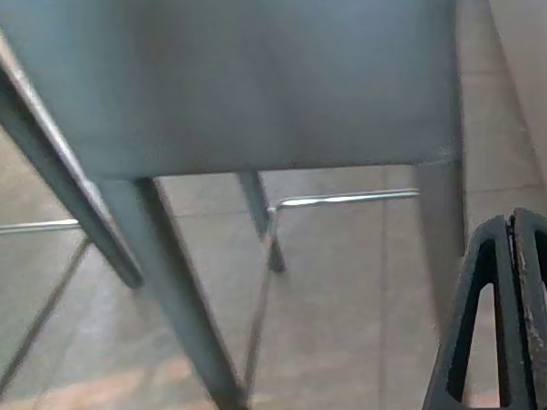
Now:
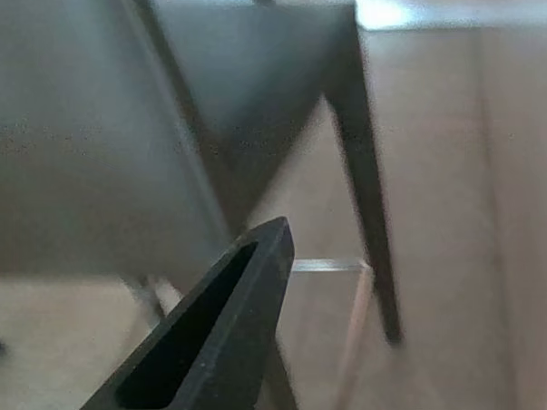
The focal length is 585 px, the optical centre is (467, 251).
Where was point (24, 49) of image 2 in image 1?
[384, 24]
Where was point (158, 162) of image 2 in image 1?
[435, 87]
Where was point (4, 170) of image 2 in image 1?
[344, 96]
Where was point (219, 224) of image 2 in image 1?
[454, 126]
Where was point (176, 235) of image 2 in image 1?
[432, 132]
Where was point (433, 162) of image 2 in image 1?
[465, 114]
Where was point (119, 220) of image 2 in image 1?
[401, 125]
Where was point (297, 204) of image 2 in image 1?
hidden
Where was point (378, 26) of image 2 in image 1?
out of view
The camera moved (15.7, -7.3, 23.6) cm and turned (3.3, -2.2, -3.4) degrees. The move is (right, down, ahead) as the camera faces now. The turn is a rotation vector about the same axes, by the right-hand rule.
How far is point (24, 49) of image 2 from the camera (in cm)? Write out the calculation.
In image 1: (384, 24)
Lens distortion: too large to triangulate
Estimated depth ≈ 25.5 cm
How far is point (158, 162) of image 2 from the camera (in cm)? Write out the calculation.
In image 1: (435, 87)
Lens distortion: small
Corrected for the turn = (435, 87) rotated by (-3.3, 2.2, 3.4) degrees = (466, 122)
Shift in x = 466 − 158 = 308 px
Pixels from centre = 466 − 467 = -1 px
Depth = (focal length × move right − pixels from centre × move ahead) ÷ shift = (585 × 15.7 − (-1) × 23.6) ÷ 308 = (9184.5 − (-23.6)) ÷ 308 = 9208.1 ÷ 308 = 29.9 cm
